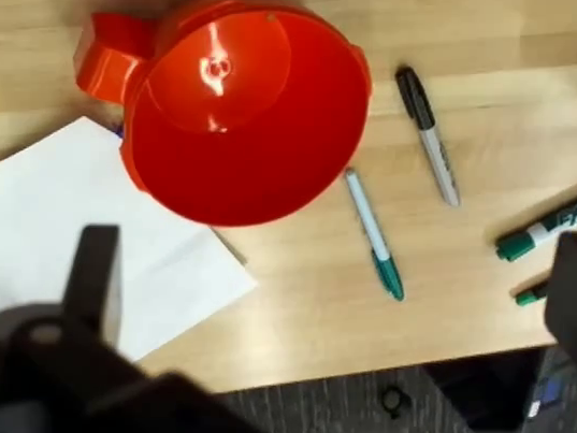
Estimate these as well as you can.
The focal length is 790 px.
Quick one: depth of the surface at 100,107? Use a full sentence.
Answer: From the lens, the surface at 100,107 is about 487 mm away.
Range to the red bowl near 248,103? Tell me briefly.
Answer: The depth of the red bowl near 248,103 is 515 mm.
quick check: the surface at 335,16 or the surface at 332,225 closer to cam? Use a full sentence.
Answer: Of the two, the surface at 335,16 and the surface at 332,225, the one nearest the camera is the surface at 335,16.
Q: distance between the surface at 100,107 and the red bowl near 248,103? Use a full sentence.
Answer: Going straight from the surface at 100,107 to the red bowl near 248,103 covers 97 mm.
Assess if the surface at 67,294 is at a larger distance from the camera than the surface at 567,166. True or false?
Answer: false
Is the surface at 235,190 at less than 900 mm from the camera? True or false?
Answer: true
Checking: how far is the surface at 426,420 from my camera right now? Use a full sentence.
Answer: From the viewpoint of this photo, the surface at 426,420 is 2413 mm away.
